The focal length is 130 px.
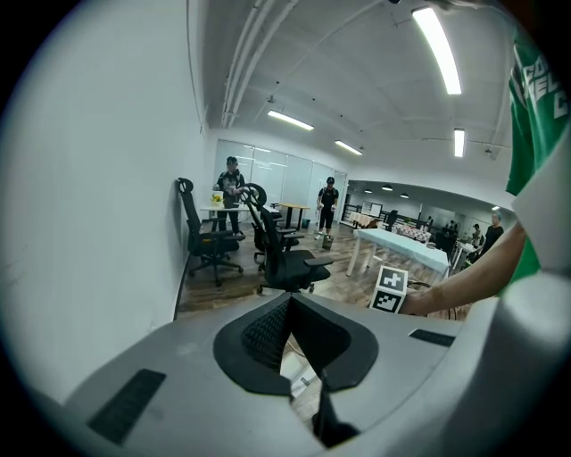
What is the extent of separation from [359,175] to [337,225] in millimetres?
2172

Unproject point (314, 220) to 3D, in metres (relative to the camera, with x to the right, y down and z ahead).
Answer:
(1.028, -0.320, 5.054)

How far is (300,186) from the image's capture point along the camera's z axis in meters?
4.387

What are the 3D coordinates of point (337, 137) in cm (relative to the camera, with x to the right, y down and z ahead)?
(179.7, -324.1, 414.8)

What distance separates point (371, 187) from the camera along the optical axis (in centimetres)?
483.1

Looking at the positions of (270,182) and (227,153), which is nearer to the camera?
(227,153)

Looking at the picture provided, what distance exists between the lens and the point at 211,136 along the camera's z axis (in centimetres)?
272.3

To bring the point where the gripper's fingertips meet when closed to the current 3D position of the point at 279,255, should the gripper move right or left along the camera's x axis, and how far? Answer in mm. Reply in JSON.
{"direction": "left", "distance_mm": 63}

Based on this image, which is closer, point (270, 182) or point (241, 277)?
point (241, 277)

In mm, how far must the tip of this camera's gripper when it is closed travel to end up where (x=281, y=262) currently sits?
889

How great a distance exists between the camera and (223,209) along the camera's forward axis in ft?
5.625

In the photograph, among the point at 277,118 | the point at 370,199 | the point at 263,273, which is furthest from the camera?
the point at 370,199

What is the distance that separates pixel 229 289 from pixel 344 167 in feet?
18.695

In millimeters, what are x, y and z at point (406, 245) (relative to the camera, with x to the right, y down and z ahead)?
(1501, 209, 1379)

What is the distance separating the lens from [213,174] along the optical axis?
121.61 inches

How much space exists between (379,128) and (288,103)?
2.667 meters

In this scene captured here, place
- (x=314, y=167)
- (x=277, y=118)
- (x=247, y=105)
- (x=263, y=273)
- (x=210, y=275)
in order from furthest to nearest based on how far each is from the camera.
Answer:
(x=314, y=167)
(x=277, y=118)
(x=247, y=105)
(x=263, y=273)
(x=210, y=275)

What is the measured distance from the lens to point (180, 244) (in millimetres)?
1289

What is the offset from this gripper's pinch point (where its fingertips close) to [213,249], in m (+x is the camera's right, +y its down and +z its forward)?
(-0.755, 0.160, 1.156)

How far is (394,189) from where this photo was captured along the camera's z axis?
411.7cm

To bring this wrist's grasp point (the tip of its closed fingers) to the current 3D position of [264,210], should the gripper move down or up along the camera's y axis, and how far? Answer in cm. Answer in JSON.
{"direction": "up", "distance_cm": 17.2}

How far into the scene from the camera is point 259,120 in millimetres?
3077

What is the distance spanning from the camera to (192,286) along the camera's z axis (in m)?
1.228

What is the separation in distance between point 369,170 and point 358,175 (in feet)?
1.655

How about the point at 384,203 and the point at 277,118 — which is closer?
the point at 277,118

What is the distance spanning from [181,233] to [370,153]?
586.9cm

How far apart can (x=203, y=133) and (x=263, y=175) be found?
1.914 meters
